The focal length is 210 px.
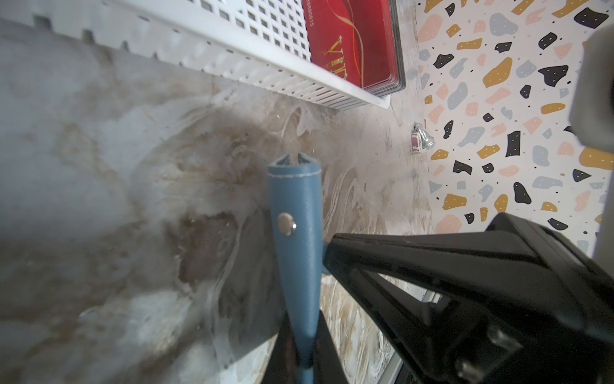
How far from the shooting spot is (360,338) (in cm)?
21.2

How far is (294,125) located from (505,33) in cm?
65.7

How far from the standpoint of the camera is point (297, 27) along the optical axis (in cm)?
15.8

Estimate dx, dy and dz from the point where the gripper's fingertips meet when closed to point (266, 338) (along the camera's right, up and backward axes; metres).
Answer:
(-0.020, -0.023, -0.030)

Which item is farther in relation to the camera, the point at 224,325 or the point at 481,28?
the point at 481,28

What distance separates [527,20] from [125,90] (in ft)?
2.49

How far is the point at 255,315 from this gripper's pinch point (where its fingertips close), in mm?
37

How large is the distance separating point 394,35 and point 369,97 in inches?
1.97

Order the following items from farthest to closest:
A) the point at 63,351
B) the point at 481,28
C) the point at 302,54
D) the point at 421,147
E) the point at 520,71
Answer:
1. the point at 481,28
2. the point at 520,71
3. the point at 421,147
4. the point at 302,54
5. the point at 63,351

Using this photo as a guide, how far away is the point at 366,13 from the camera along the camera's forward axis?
147mm

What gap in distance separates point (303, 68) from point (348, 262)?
0.284ft

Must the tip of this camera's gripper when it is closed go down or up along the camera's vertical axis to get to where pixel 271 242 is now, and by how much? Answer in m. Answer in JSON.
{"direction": "up", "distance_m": 0.028}

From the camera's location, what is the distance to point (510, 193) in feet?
1.67

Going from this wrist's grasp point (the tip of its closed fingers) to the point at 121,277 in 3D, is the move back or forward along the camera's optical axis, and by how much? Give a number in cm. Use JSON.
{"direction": "back", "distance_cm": 1.7}

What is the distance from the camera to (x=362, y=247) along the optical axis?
0.324ft

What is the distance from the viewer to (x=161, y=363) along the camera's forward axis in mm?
85

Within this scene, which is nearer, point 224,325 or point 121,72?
point 121,72

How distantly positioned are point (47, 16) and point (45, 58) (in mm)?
11

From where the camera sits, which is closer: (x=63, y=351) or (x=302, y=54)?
(x=63, y=351)

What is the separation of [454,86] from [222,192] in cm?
68.0

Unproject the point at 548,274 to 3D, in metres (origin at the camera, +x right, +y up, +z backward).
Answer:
(0.085, -0.023, -0.075)

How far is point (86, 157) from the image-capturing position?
0.07 m

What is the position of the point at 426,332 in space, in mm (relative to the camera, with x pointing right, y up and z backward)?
(60, -59, -105)

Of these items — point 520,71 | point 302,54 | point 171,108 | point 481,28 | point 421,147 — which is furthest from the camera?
point 481,28

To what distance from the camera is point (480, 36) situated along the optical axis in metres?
0.52

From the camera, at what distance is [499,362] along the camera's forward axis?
0.07 meters

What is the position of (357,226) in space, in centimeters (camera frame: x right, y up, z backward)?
(5.5, -2.4, -22.0)
